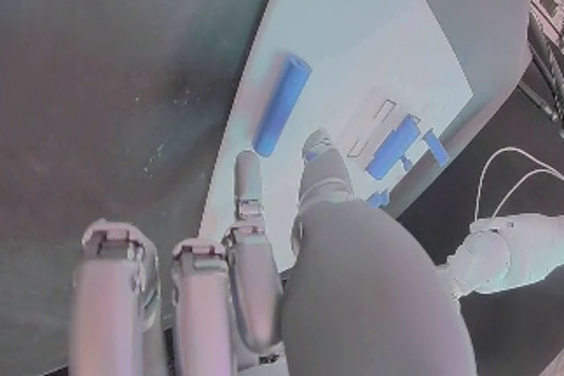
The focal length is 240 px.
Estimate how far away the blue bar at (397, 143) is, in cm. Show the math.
Physical size ≈ 5.9 cm
Opposite edges: (372, 175), (415, 122)
Size in pixels = √((415 - 372)² + (175 - 122)²) = 68 px
Distance = focal length × physical size / size in pixels = 240 × 5.9 / 68 = 20.8 cm
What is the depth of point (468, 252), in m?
0.354
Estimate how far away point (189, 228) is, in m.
0.183
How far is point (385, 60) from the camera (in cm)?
14.9
